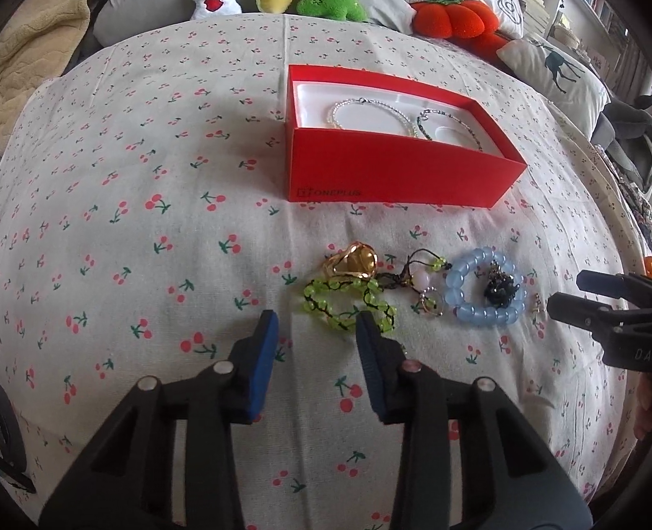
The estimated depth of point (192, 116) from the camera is 0.18 meters.
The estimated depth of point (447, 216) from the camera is 0.17 meters.
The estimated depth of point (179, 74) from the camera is 0.21 meters.
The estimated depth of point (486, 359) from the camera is 0.12 meters.
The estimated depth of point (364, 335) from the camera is 0.10 meters.
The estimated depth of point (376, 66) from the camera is 0.26 meters.
